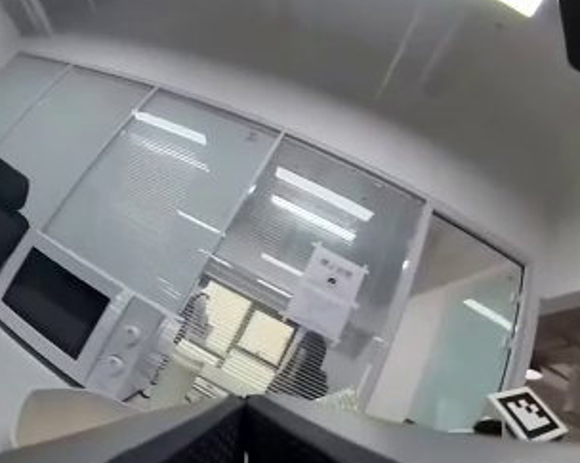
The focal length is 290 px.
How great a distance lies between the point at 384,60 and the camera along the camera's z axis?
2149 millimetres

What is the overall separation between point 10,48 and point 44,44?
16.95 inches

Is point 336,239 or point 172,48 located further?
point 172,48

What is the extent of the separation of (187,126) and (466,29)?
2.083 m

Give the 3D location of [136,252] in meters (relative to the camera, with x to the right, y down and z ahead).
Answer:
(-0.867, 0.112, 1.473)

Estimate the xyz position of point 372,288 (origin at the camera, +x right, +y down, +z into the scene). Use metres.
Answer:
(0.476, 0.320, 1.620)

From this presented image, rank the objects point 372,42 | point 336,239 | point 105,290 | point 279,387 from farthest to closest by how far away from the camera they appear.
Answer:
point 372,42, point 336,239, point 279,387, point 105,290

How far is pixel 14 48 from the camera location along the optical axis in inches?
78.46

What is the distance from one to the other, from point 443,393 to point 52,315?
198.7 cm

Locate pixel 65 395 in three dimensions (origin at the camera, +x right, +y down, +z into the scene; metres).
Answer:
(-0.309, 0.232, 0.289)

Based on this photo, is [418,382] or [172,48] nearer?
[418,382]

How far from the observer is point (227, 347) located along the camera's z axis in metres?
1.384

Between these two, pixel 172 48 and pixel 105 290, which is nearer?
pixel 105 290

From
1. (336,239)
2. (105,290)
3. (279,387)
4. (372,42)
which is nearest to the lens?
(105,290)

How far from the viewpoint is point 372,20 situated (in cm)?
189.2

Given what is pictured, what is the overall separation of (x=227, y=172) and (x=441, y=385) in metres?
1.866

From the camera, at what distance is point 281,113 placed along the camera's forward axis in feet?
6.504

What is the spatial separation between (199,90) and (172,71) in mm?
352

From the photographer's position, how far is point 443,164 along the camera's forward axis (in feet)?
6.566

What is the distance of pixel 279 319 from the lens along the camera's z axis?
1.480 meters

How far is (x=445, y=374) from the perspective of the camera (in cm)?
158.3

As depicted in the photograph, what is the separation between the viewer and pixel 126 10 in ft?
7.150

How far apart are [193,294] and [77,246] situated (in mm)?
799
